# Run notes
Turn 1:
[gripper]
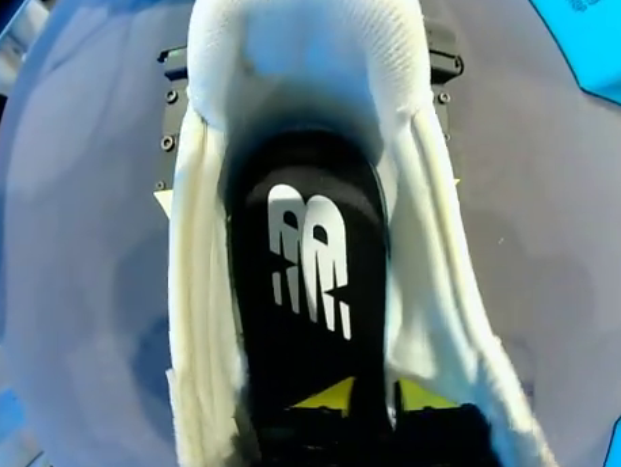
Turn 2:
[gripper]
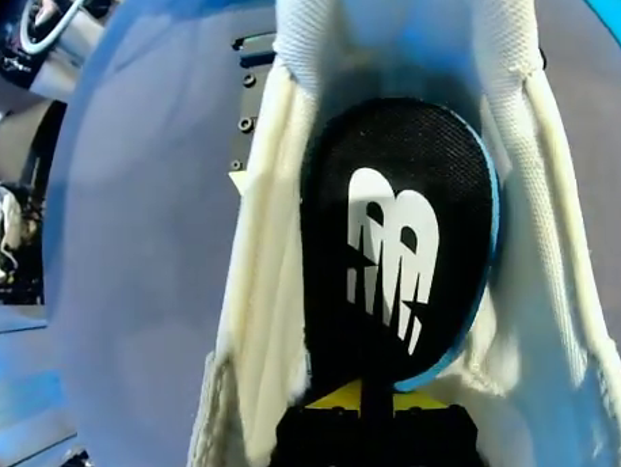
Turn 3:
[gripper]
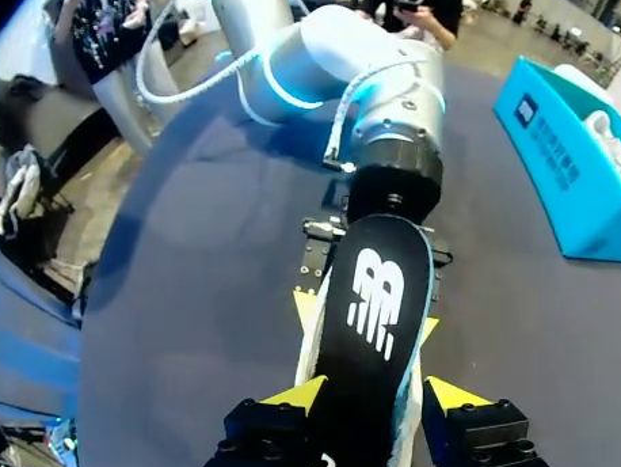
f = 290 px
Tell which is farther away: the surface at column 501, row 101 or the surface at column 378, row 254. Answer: The surface at column 501, row 101.
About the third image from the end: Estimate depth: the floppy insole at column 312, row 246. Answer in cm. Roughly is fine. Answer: About 11 cm.
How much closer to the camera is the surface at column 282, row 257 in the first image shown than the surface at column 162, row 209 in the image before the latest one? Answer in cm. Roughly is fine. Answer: 6 cm.
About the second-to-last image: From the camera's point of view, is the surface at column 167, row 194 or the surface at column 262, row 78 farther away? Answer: The surface at column 167, row 194.
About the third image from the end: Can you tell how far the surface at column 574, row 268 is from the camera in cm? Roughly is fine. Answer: About 15 cm.
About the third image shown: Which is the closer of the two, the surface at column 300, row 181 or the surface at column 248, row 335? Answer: The surface at column 248, row 335.
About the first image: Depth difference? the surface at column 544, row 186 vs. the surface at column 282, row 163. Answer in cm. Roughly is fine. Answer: About 5 cm.
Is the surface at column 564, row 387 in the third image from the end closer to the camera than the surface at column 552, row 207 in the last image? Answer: Yes.
